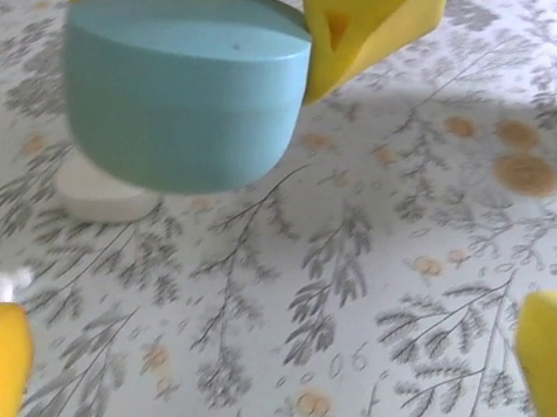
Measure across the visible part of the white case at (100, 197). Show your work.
True size ≈ 5.3 cm
Edges: (57, 173), (137, 218)
Size in pixels = √((137 − 57)² + (218 − 173)²) = 92 px
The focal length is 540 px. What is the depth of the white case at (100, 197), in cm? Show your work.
Depth = focal length × true size ÷ size in pixels = 540 × 5.3 ÷ 92 = 31.1 cm
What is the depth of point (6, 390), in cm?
8.3
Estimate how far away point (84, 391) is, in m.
0.24
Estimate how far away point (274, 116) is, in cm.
7.8
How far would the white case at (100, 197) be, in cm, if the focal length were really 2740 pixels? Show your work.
Depth = focal length × true size ÷ size in pixels = 2740 × 5.3 ÷ 92 = 157.8 cm
